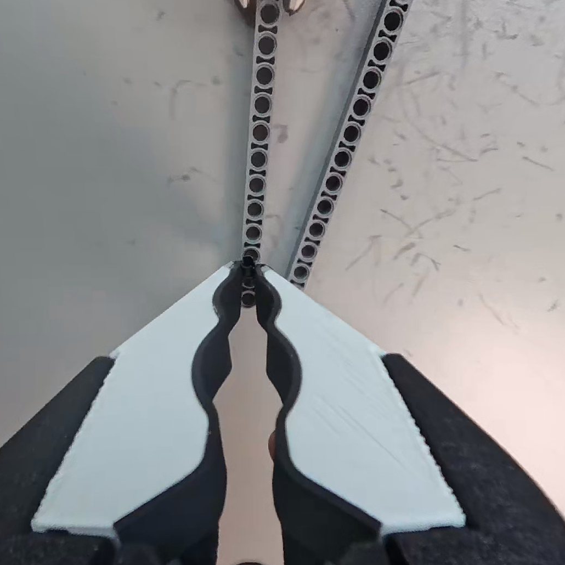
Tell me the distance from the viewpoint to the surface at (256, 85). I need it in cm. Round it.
Approximately 14 cm.

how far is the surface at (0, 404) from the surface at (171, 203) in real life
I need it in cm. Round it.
Roughly 11 cm in a straight line.

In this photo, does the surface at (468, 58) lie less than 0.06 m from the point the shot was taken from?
no

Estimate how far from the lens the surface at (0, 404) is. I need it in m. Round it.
Somewhere near 0.17 m.

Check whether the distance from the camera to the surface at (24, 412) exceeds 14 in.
no

